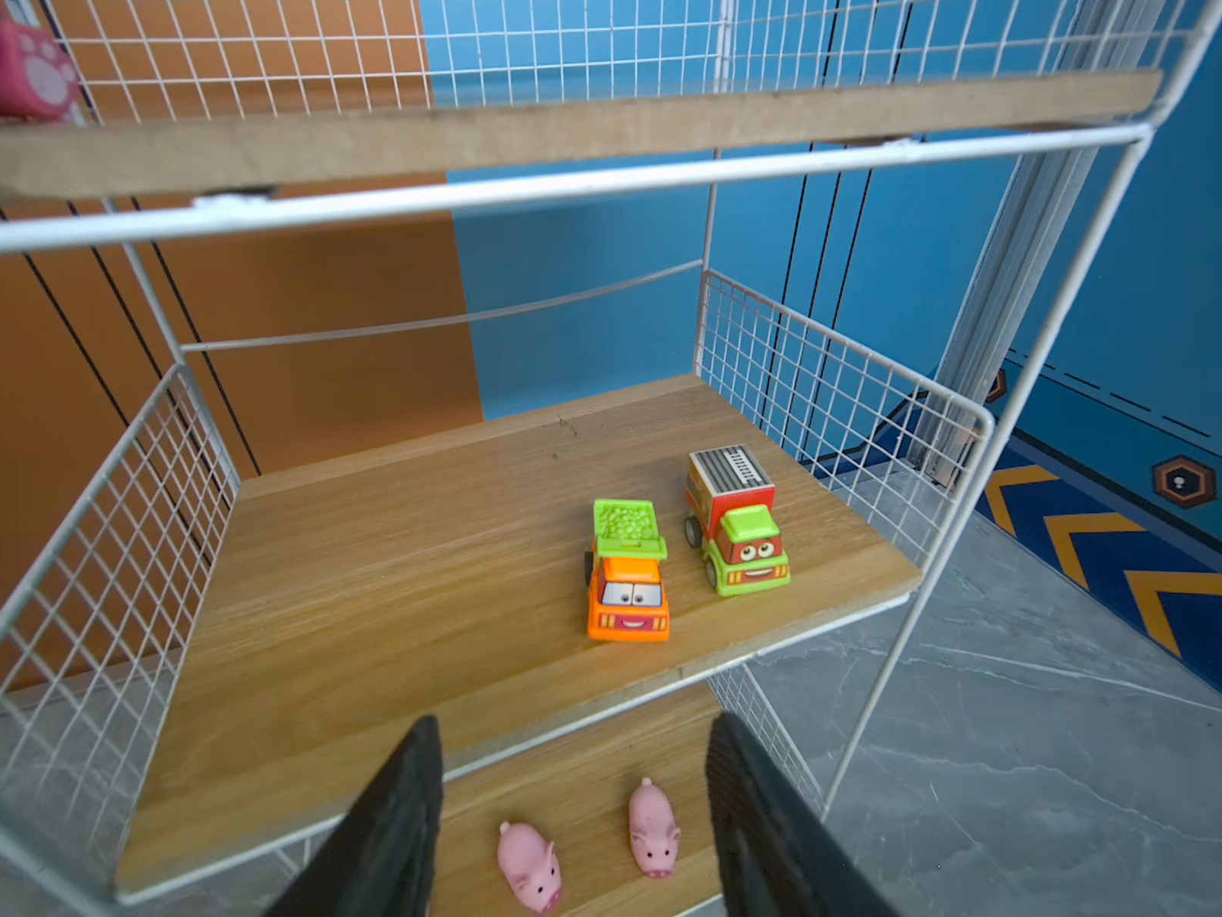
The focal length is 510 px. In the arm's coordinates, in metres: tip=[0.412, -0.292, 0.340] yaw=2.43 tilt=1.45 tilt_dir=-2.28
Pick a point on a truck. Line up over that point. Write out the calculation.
Truck: at (730, 526)
Spot straight below the gripper: (573, 908)
Gap right in the image ~ 0.061 m
Gap up in the image ~ 0.099 m
Image right, in the arm's axes = (cos(yaw), sin(yaw)) = (cos(2.43), sin(2.43)) = (-0.757, 0.653)
Image up, in the arm's axes = (-sin(yaw), cos(yaw)) = (-0.653, -0.757)
Move = gap right * image right + gap up * image up = 0.061 * (-0.757, 0.653) + 0.099 * (-0.653, -0.757) = (-0.111, -0.035) m
Target = tip + move = (0.412, -0.292) + (-0.111, -0.035) = (0.301, -0.327) m
Distance to move = sqrt((-0.111)**2 + (-0.035)**2) = 0.116 m
Lined up before moving (within 0.02 m)? 0.116 >= 0.02, so no
